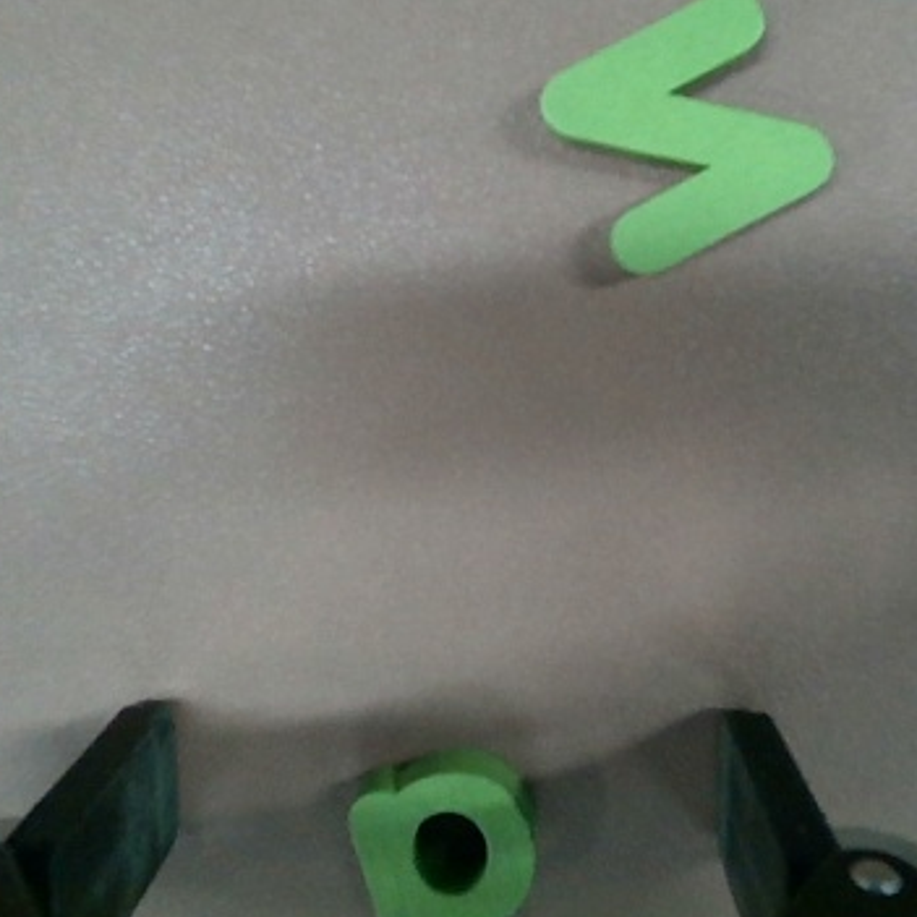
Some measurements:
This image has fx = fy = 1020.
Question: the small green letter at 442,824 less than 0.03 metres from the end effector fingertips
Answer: Yep.

